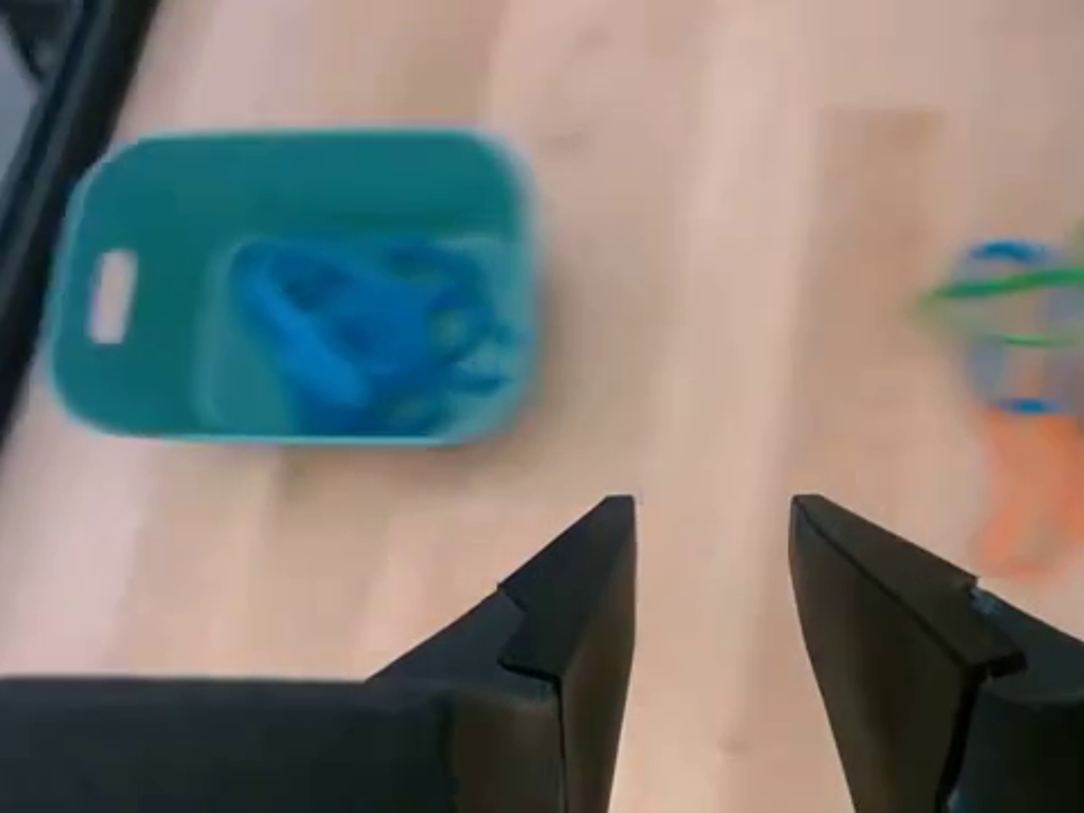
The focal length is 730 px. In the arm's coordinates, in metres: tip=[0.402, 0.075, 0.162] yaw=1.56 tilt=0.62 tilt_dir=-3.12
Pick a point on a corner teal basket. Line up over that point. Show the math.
Corner teal basket: pixel (184, 195)
Spot straight below the gripper: (690, 588)
Error right in the picture ≈ -0.186 m
Error up in the picture ≈ 0.139 m
Picture right, in the arm's axes = (cos(yaw), sin(yaw)) = (cos(1.56), sin(1.56)) = (0.011, 1.000)
Picture up, in the arm's axes = (-sin(yaw), cos(yaw)) = (-1.000, 0.011)
Move = error right * picture right + error up * picture up = -0.186 * (0.011, 1.000) + 0.139 * (-1.000, 0.011) = (-0.141, -0.184) m
Target = tip + move = (0.402, 0.075) + (-0.141, -0.184) = (0.261, -0.109) m
Distance to move = sqrt((-0.141)^2 + (-0.184)^2) = 0.232 m
Lined up to begin with (within 0.02 m)? 0.232 >= 0.02, so no
